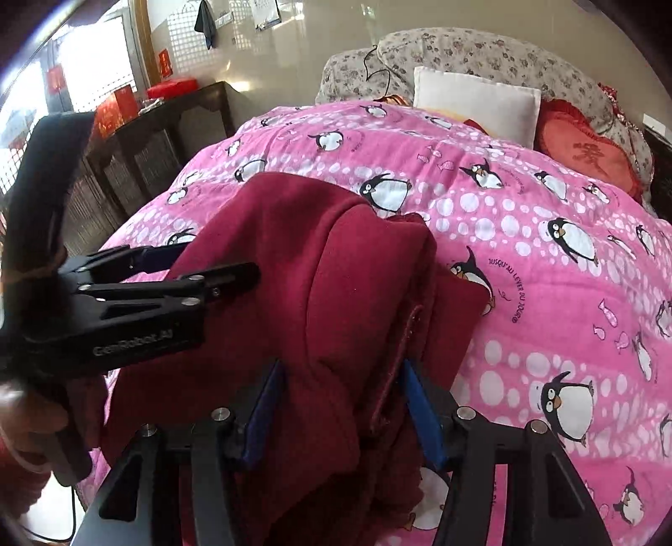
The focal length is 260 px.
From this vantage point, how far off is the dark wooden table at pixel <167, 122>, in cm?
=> roughly 105.5 cm
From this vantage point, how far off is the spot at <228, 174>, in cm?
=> roughly 32.3 cm
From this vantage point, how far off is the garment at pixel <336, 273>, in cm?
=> roughly 12.1 cm
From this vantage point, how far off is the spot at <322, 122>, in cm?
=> roughly 30.8 cm
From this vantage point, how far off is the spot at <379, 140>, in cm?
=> roughly 25.7 cm
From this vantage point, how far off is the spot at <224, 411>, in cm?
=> roughly 7.3 cm
